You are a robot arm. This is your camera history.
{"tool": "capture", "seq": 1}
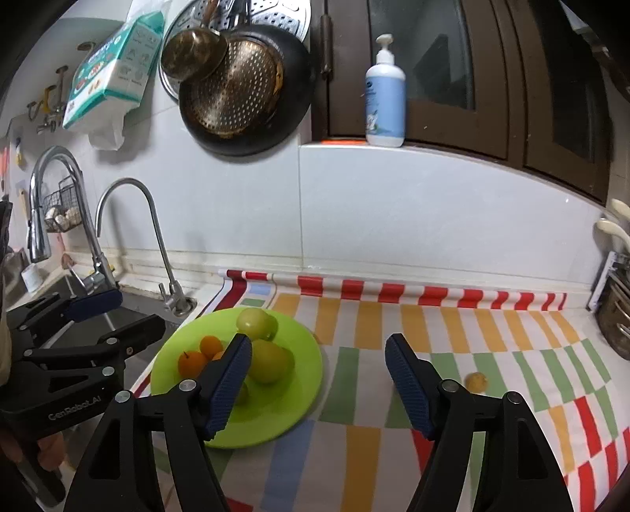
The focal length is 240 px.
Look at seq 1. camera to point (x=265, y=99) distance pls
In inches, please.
10.0 inches
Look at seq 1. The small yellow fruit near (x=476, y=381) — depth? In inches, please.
8.7 inches
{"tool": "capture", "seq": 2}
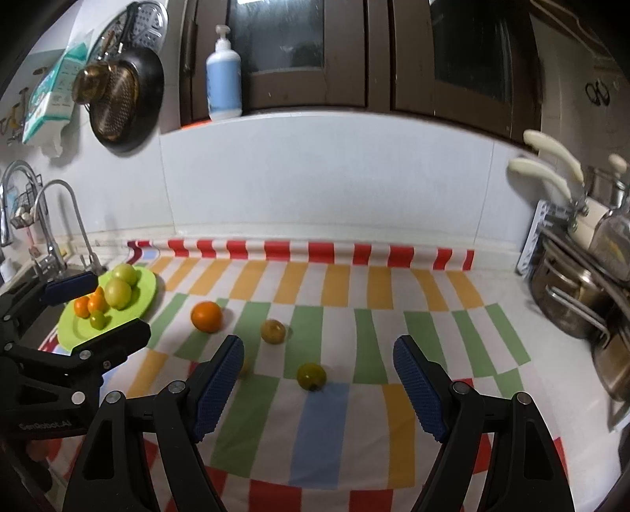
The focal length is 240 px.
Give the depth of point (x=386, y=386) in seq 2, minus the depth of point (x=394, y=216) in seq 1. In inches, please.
-5.2 inches
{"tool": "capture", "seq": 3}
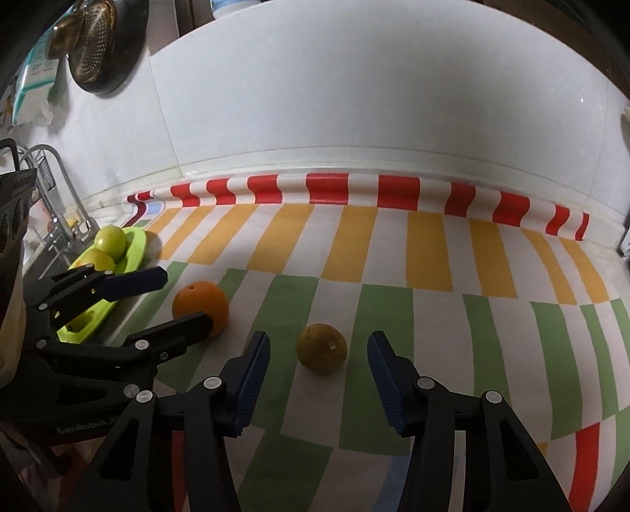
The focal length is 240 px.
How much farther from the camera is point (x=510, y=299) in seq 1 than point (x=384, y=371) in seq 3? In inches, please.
10.1 inches
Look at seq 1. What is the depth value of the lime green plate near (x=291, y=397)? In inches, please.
9.2 inches
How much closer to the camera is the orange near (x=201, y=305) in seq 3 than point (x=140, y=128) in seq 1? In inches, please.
7.4 inches
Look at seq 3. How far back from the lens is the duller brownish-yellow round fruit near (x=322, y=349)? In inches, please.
4.8 inches
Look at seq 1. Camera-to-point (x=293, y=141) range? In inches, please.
12.6 inches
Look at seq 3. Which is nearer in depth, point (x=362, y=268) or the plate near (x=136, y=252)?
point (x=362, y=268)
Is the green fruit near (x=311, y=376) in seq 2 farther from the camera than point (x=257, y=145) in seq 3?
no
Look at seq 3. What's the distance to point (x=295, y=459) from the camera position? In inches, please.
3.9 inches
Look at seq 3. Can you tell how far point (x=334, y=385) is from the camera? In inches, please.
5.0 inches
